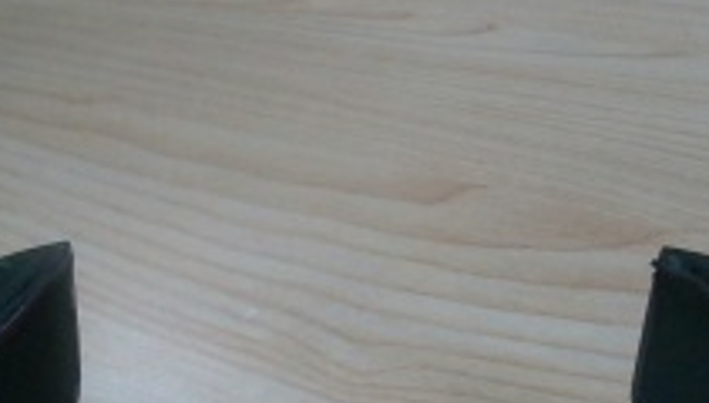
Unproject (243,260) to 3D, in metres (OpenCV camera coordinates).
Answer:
(-0.030, 0.016, 0.193)

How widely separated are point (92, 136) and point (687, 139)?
18.8 cm

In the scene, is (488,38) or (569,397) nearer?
(569,397)

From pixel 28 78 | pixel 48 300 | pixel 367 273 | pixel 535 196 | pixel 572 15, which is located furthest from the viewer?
pixel 572 15

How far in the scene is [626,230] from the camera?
204 mm

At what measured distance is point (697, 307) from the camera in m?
0.087

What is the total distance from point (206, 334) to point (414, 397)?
0.171ft

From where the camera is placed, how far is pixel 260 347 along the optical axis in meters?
0.171

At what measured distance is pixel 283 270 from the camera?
19.0cm

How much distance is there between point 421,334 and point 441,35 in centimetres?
14.7

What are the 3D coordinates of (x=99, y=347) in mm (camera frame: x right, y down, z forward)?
(-62, 35, 170)

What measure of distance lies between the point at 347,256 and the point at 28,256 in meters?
0.113

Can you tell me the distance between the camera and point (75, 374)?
9.3cm

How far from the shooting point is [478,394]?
162 mm

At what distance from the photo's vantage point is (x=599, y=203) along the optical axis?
0.694 feet

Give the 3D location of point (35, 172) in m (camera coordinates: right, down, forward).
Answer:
(-0.100, -0.009, 0.222)

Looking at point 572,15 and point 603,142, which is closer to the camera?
point 603,142

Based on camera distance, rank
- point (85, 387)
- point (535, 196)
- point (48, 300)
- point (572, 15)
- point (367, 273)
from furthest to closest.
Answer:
1. point (572, 15)
2. point (535, 196)
3. point (367, 273)
4. point (85, 387)
5. point (48, 300)

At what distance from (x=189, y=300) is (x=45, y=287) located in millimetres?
99

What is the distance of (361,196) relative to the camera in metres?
0.214

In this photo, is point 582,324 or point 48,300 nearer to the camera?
point 48,300

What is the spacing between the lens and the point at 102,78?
10.42 inches

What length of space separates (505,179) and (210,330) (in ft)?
0.324
